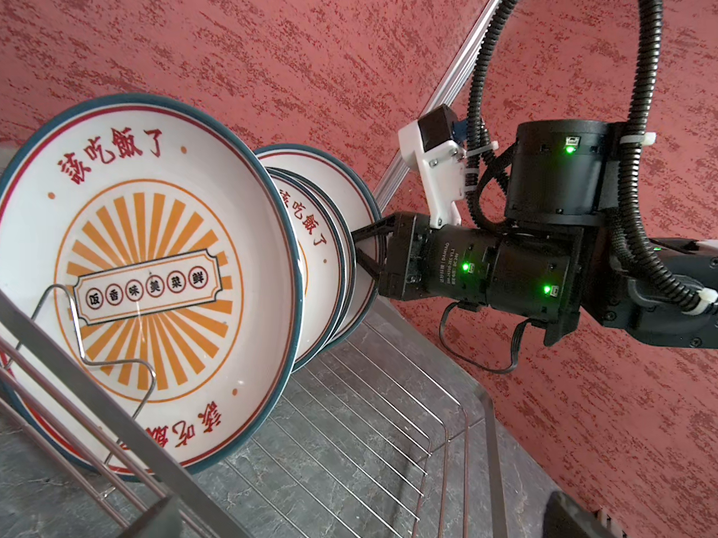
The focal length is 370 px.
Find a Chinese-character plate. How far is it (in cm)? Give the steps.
Pixel: (140, 211)
Edge pixels: (36, 132), (287, 378)
Apparent size = √((287 - 36)² + (378 - 132)²) = 351 px
Real size ≈ 19.5 cm
Depth = focal length · real size / apparent size = 370 · 19.5 / 351 = 20.6 cm
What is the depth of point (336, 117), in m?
0.68
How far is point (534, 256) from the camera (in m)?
0.25
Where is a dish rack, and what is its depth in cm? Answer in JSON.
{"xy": [321, 535], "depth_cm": 29.2}
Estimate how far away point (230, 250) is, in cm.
21.6
